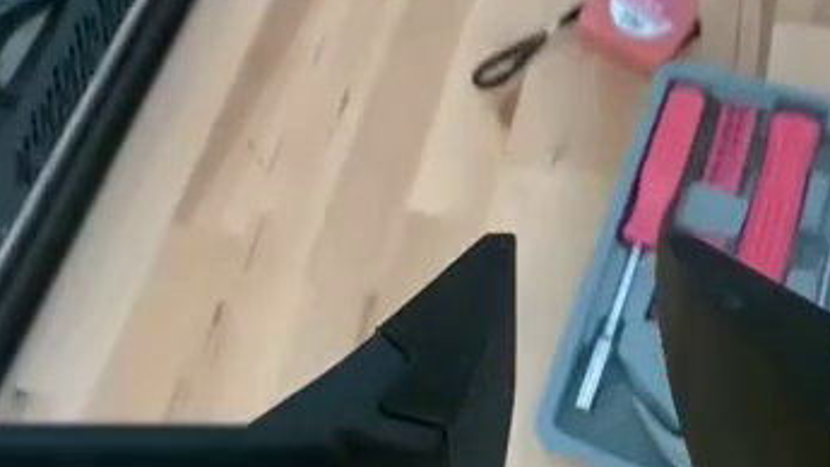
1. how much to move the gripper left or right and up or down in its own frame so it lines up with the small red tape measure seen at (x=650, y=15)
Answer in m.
0.06m right / 0.03m down
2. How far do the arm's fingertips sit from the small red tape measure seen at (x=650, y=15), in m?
about 0.36m
